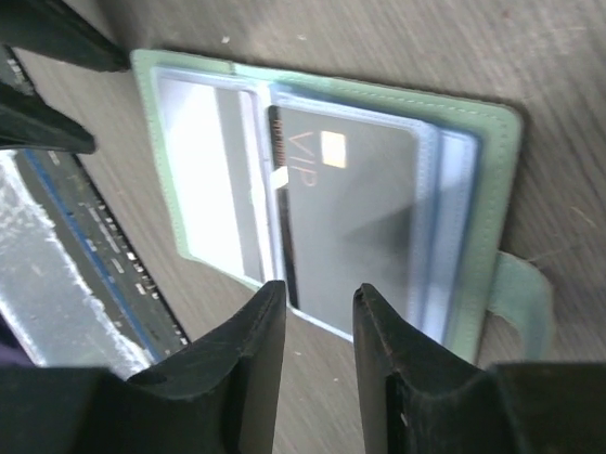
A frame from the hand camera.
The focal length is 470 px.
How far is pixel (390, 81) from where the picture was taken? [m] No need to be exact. Looks like 0.13 metres.
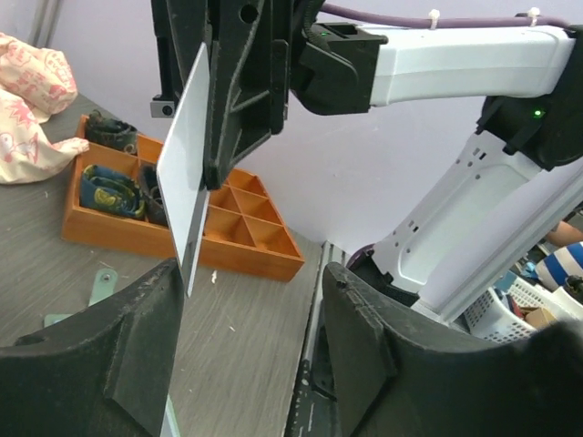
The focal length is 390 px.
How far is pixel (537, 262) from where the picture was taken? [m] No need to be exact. Looks like 1.56 metres.
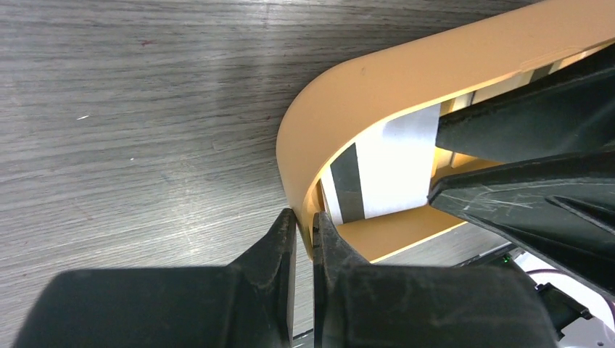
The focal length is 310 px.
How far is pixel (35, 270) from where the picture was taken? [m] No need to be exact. Looks like 0.13 metres.
